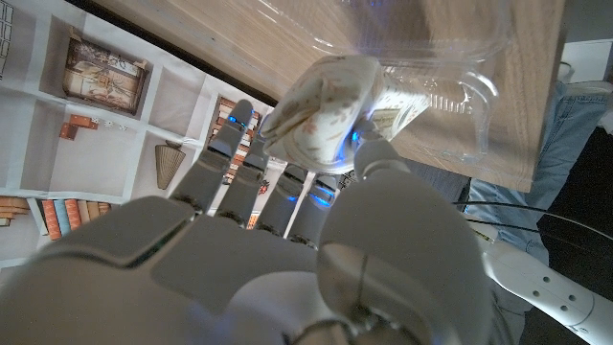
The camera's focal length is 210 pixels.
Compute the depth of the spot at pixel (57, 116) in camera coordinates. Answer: The depth is 46.8 cm.
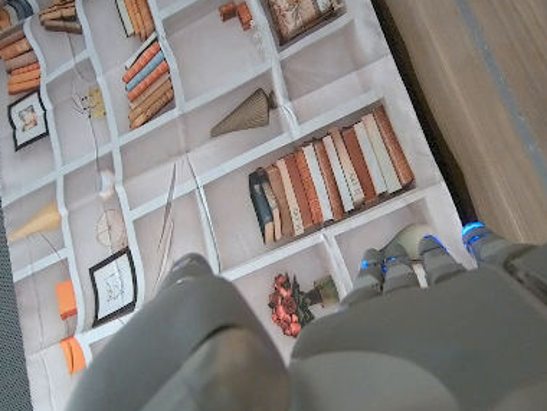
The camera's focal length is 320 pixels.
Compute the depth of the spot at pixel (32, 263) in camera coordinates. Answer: The depth is 71.6 cm.
